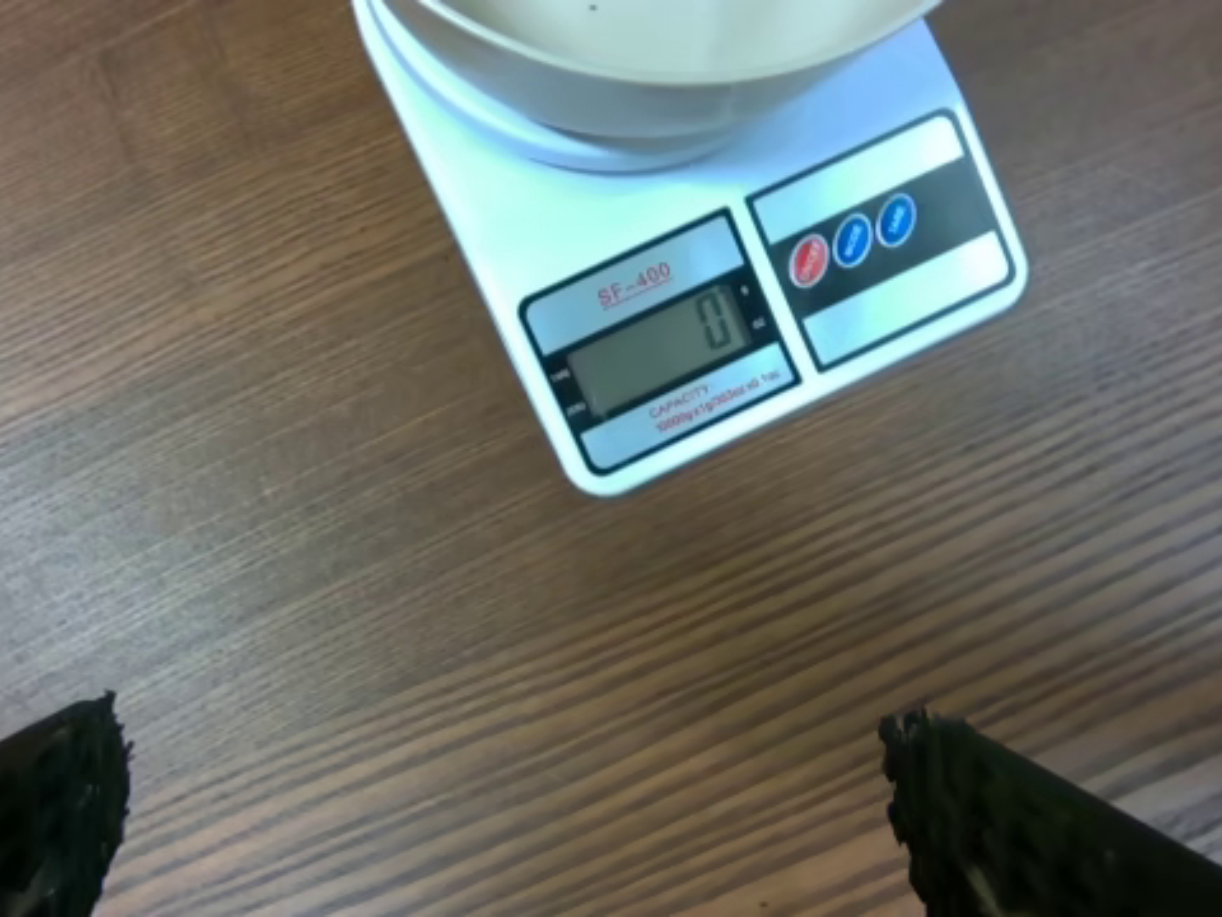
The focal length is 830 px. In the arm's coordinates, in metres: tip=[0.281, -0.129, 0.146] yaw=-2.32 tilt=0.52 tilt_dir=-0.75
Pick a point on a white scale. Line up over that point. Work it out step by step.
White scale: at (711, 284)
Spot straight below the gripper: (526, 603)
Offset right in the picture ≈ 0.053 m
Offset up in the picture ≈ 0.093 m
Picture right, in the arm's axes = (cos(yaw), sin(yaw)) = (cos(-2.32), sin(-2.32)) = (-0.681, -0.732)
Picture up, in the arm's axes = (-sin(yaw), cos(yaw)) = (0.732, -0.681)
Move = offset right · picture right + offset up · picture up = 0.053 · (-0.681, -0.732) + 0.093 · (0.732, -0.681) = (0.032, -0.102) m
Goal = tip + move = (0.281, -0.129) + (0.032, -0.102) = (0.313, -0.231) m
Length of the move = √(0.032² + (-0.102)²) = 0.107 m
Lined up before the move (within 0.02 m)? 0.107 ≥ 0.02, so no
